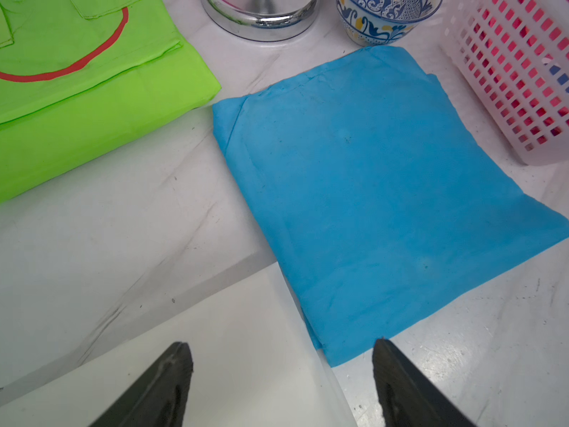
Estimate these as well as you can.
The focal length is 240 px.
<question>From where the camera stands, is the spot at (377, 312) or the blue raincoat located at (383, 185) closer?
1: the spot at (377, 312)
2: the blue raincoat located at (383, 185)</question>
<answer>1: the spot at (377, 312)</answer>
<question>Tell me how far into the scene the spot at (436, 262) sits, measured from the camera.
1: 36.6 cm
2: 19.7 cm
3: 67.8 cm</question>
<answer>2: 19.7 cm</answer>
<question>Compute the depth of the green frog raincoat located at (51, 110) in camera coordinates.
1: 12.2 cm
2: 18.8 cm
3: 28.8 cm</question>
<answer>2: 18.8 cm</answer>
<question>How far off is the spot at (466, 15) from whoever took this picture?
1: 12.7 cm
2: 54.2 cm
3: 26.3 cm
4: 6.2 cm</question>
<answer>3: 26.3 cm</answer>
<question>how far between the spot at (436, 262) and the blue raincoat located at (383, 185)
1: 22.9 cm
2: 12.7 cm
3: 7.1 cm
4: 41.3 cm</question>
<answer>3: 7.1 cm</answer>
